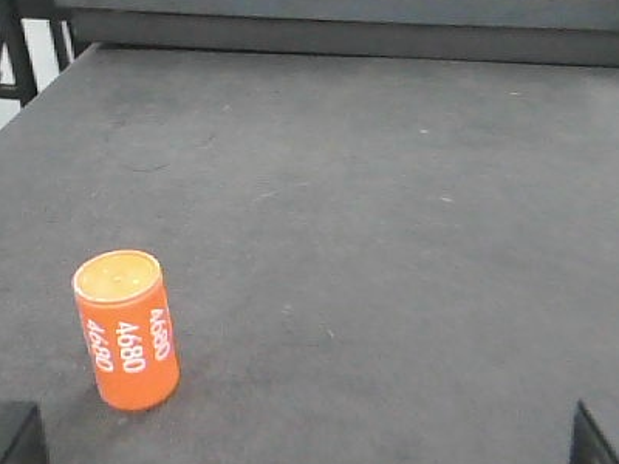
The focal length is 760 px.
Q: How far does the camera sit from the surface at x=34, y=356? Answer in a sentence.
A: I'd estimate 47.7 cm.
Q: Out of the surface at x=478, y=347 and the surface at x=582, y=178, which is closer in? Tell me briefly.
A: Should be the surface at x=478, y=347.
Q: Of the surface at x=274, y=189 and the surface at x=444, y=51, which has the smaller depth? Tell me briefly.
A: The surface at x=274, y=189.
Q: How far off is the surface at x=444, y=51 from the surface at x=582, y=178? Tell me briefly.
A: Around 25.7 cm.
